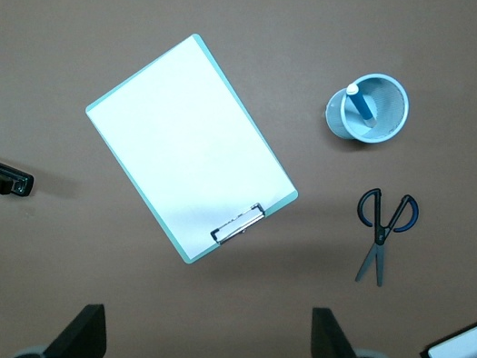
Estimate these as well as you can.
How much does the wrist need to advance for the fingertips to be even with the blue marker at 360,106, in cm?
33.8

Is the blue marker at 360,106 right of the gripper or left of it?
right

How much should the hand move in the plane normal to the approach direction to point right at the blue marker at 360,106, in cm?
right 18.8; up 13.4

